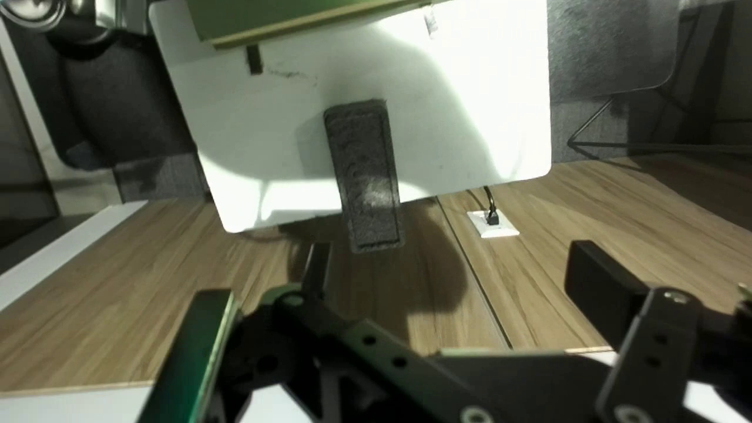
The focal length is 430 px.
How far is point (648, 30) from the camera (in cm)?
40.2
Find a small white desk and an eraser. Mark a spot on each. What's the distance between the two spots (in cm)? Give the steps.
Small white desk: at (258, 130), depth ≈ 36.4 cm
Eraser: at (363, 176), depth ≈ 34.5 cm
Gap in the image plane ≈ 9.8 cm
Depth gap = 36.4 − 34.5 = 1.9 cm
Straight-line distance = √(gap in the image plane² + depth gap²) = √(9.8² + 1.9²) = 10.0 cm
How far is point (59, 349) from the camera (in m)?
0.70
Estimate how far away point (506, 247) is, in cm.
90.5
